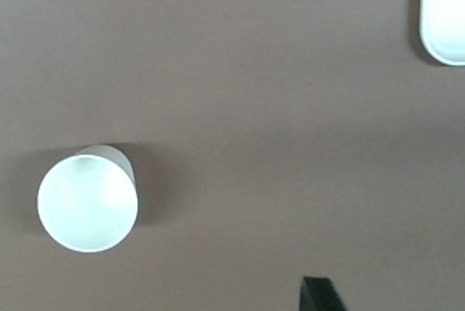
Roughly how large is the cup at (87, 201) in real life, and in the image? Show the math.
Physical span ≈ 7.9 cm
Opposite edges: (87, 147), (87, 251)
Apparent span = 251 − 147 = 104 px
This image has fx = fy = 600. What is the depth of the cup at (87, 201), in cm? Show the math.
Distance = focal length × physical span ÷ apparent span = 600 × 7.9 ÷ 104 = 45.6 cm
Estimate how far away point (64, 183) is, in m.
0.47
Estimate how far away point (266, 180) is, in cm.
54.1
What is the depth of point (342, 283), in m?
0.55
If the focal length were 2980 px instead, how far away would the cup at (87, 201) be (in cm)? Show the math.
Distance = focal length × physical span ÷ apparent span = 2980 × 7.9 ÷ 104 = 226.4 cm
